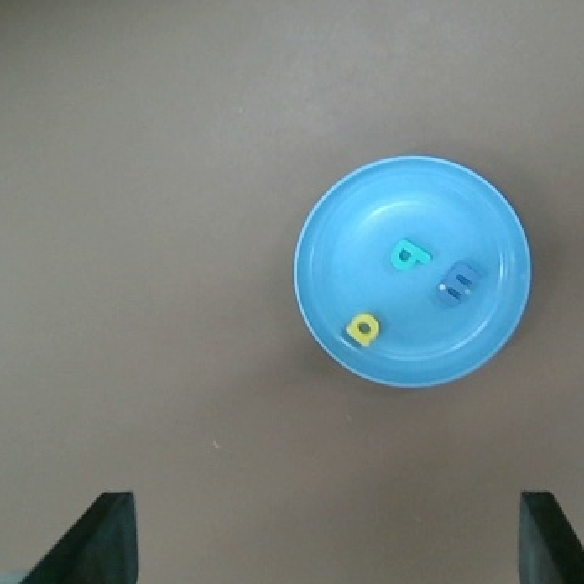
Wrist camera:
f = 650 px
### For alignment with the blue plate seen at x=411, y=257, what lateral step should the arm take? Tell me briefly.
My estimate is 1.7 inches right.

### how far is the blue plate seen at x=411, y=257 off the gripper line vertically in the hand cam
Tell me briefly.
Nudge it 1.2 inches up.

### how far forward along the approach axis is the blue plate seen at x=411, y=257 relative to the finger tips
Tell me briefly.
15.6 inches.

